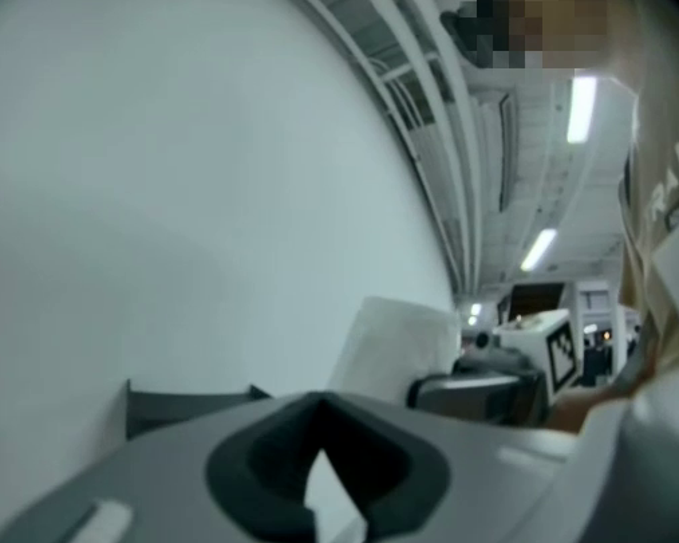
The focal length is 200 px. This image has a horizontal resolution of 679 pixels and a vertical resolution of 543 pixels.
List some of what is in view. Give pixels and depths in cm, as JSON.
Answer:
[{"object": "holder", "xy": [178, 405], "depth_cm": 14.8}]

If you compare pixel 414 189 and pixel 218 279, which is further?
pixel 414 189

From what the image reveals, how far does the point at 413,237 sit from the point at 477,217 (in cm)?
119.0

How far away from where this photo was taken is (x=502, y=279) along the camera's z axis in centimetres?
387.7

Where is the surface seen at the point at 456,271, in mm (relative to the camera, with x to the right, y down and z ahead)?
(1943, -26, 3179)

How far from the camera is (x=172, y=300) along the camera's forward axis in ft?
0.67

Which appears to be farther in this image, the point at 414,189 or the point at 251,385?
the point at 414,189

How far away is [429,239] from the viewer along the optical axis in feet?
6.01

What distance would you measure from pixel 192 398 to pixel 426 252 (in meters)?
1.75

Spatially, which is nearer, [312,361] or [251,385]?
[251,385]

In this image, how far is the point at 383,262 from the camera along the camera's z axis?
79.8cm

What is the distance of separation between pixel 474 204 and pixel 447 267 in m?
1.85

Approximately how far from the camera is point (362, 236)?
25.91 inches

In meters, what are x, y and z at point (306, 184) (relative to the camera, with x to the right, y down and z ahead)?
(-0.074, -0.203, 0.448)

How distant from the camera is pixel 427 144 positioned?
1.35 m

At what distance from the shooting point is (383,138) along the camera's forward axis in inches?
41.06

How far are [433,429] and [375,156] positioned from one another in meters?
1.01

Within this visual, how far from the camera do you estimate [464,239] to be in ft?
7.55
